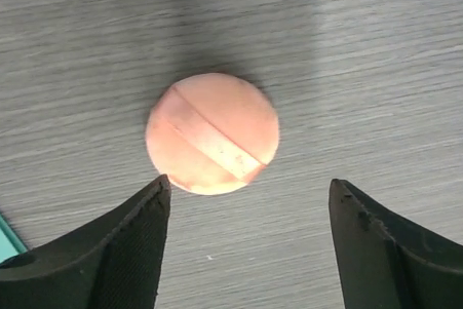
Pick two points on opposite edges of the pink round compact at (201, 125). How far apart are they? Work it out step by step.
Real size ≈ 5.5 cm
Edges: (164, 94), (259, 173)
Size in the image = √((259 − 164)² + (173 − 94)²) = 124 px
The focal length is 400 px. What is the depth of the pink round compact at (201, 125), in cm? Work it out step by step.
Depth = focal length × real size ÷ size in the image = 400 × 5.5 ÷ 124 = 17.7 cm
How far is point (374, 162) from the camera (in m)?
0.213
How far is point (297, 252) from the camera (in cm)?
24.0
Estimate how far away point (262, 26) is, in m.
0.163
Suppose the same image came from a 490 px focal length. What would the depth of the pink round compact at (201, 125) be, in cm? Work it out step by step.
Depth = focal length × real size ÷ size in the image = 490 × 5.5 ÷ 124 = 21.7 cm
